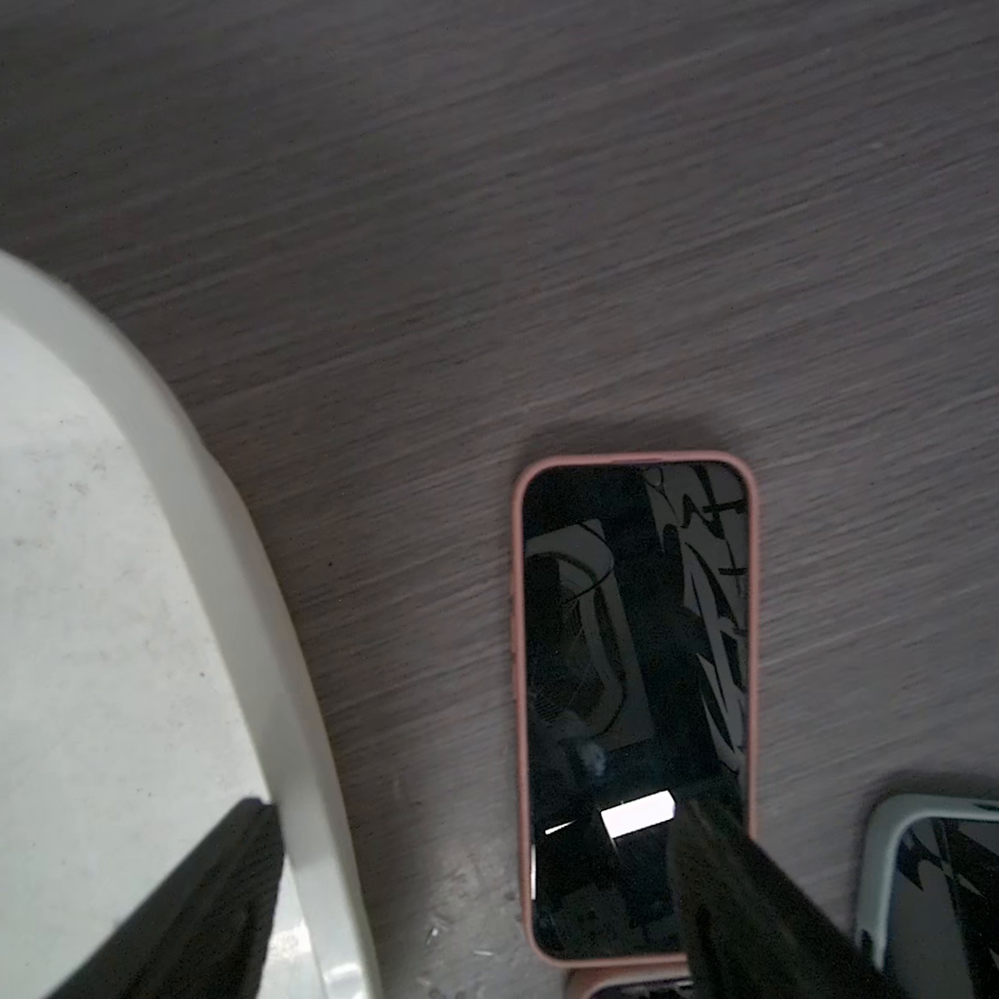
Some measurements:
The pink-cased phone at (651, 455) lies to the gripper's right.
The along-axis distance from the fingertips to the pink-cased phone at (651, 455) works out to 3.7 inches.
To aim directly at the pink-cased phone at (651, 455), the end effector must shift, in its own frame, up.
